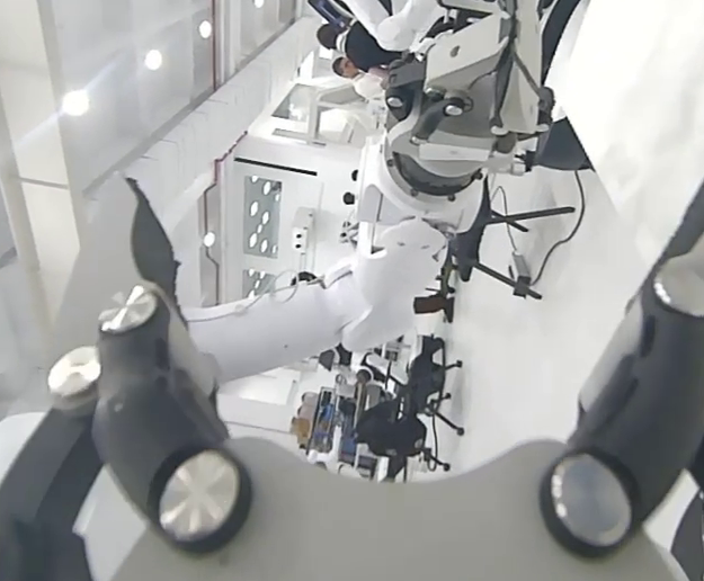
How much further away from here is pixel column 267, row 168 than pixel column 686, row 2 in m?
about 5.6 m

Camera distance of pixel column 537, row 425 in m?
about 2.7 m

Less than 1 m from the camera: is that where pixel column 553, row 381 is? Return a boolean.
false

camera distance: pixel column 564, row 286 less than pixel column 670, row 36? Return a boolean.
false

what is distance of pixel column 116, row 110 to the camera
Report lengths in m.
about 4.8 m

